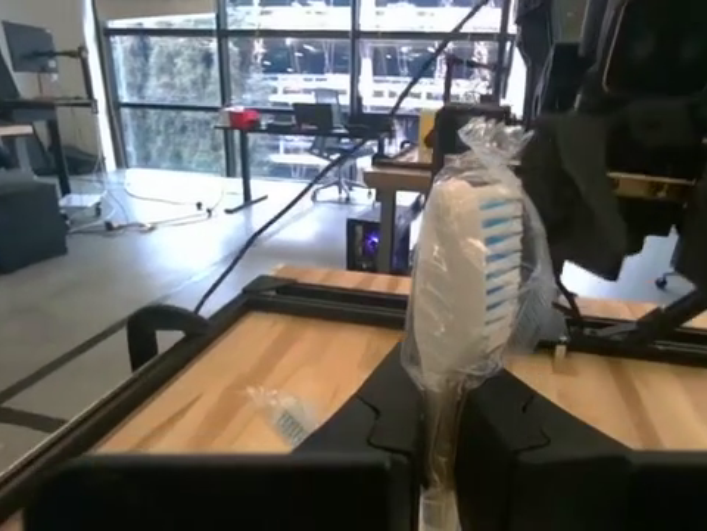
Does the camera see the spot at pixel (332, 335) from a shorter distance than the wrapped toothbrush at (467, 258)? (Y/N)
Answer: N
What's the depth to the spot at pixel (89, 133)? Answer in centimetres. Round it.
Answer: 469
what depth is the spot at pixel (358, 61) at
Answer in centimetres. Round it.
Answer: 417
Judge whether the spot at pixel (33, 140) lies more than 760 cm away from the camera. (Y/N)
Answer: N
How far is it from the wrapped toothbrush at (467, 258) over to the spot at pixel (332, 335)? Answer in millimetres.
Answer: 540
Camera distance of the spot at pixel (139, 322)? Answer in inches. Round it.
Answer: 23
